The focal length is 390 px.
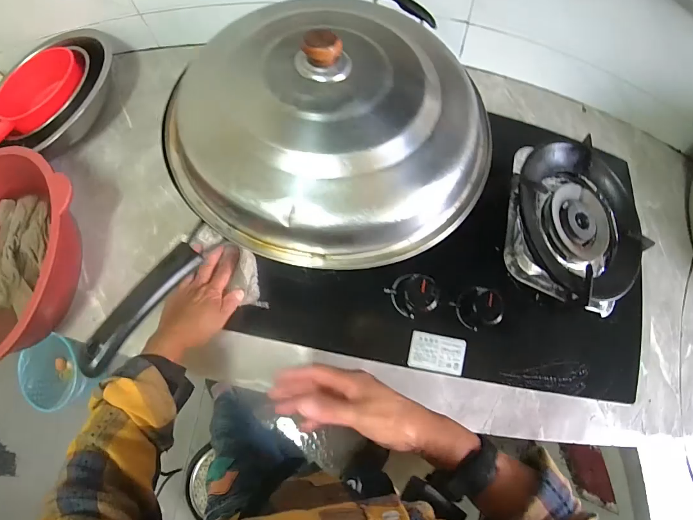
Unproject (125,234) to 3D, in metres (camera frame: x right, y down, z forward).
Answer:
(-0.346, -0.045, 0.551)

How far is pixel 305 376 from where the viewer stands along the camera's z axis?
362 mm

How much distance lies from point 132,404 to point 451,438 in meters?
0.295

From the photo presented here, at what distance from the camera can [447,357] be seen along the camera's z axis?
50.2 cm

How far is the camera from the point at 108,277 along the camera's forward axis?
531mm

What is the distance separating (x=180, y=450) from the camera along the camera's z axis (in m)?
1.214

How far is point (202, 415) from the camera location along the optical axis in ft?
4.160

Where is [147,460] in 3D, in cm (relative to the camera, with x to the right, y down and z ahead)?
(-17.4, 18.6, 29.2)

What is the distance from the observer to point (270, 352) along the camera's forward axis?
50.2 cm

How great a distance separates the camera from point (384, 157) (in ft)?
1.143

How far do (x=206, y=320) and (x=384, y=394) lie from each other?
24.1cm

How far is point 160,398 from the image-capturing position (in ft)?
1.073

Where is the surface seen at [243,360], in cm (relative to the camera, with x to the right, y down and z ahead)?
(-13.6, 13.5, 50.0)

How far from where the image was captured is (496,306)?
51.5cm
